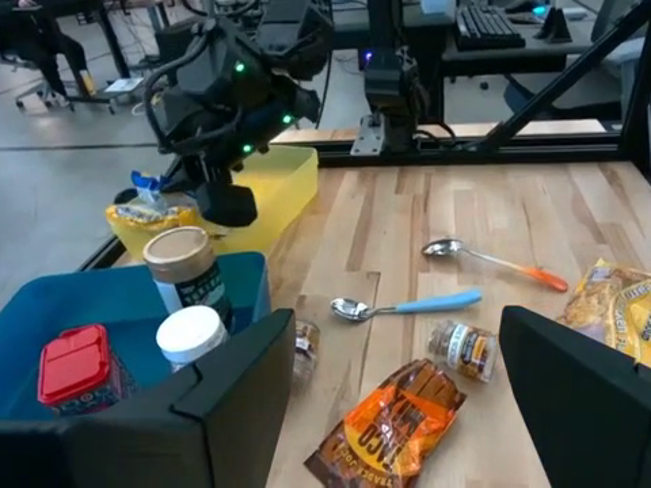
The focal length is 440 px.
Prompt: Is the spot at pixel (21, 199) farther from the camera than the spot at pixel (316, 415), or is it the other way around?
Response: spot at pixel (21, 199)

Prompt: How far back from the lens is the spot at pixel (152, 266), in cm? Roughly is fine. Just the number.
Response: 39

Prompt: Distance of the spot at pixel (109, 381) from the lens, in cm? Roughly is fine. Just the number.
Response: 34

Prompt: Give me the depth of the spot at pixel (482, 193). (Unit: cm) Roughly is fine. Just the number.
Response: 63

